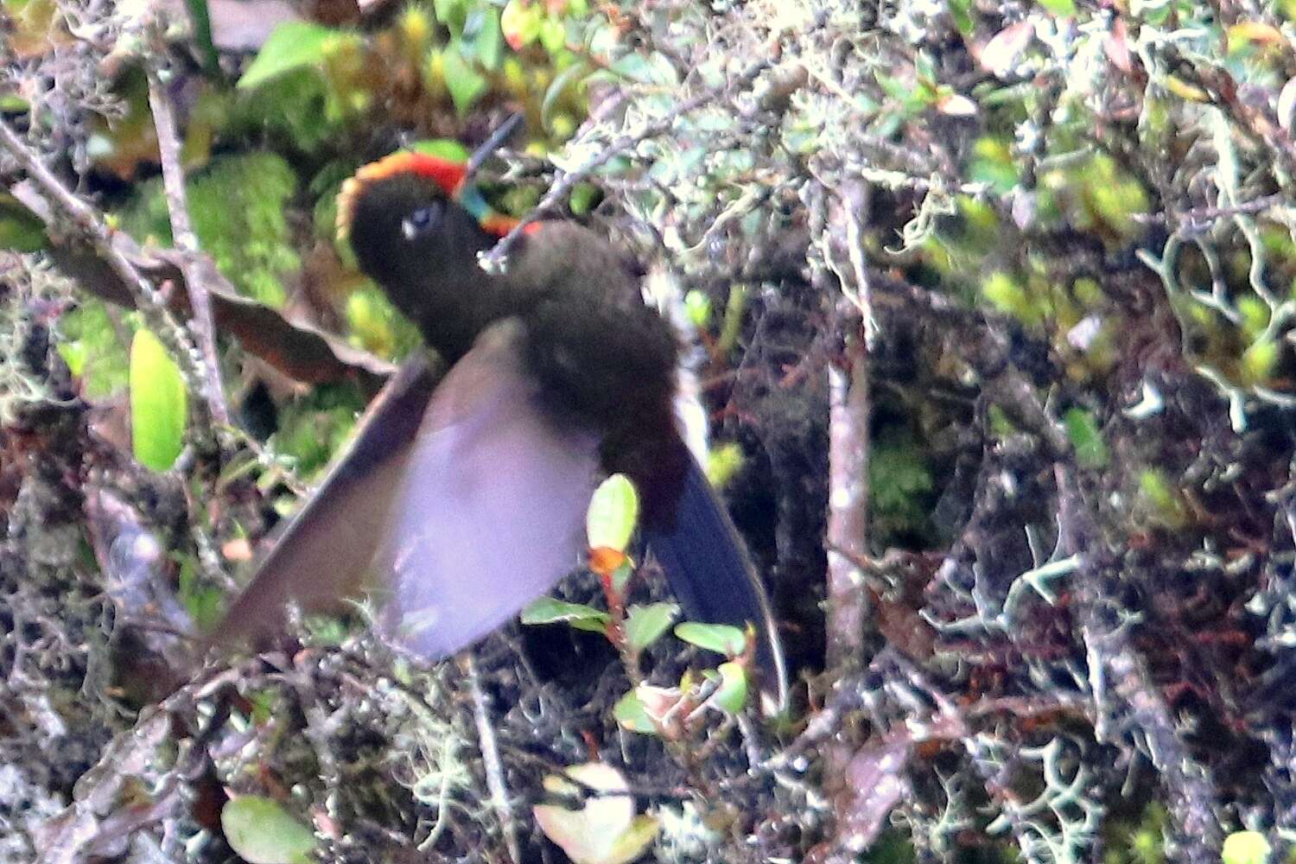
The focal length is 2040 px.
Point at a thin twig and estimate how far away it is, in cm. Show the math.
Pixel: (187, 244)
Endpoints: (150, 65), (223, 425)
Span in the image = √((223 − 150)² + (425 − 65)²) = 367 px
Actual span ≈ 6.3 cm
Distance = focal length × actual span ÷ span in the image = 2040 × 6.3 ÷ 367 = 35.0 cm
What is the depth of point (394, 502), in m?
0.346
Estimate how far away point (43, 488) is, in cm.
35.6
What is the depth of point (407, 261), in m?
0.417
